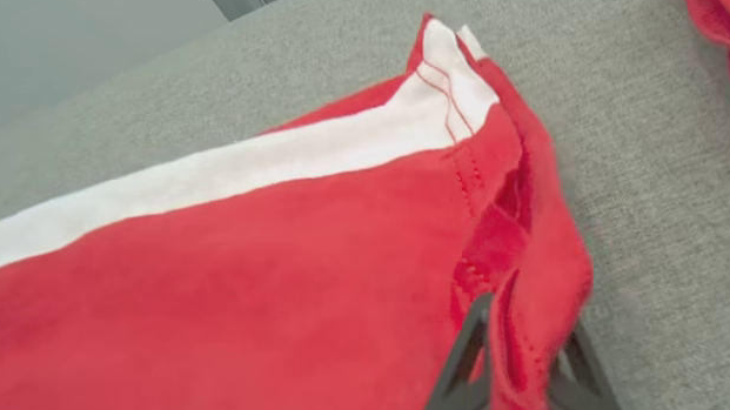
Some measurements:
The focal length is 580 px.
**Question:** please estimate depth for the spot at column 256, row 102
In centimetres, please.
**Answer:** About 24.9 centimetres

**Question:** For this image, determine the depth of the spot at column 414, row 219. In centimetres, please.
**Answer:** About 14.0 centimetres

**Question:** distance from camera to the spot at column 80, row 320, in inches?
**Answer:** About 6.4 inches

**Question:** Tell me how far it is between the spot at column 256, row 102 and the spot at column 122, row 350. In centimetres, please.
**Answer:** About 12.4 centimetres

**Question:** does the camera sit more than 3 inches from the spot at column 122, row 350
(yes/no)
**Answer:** Yes

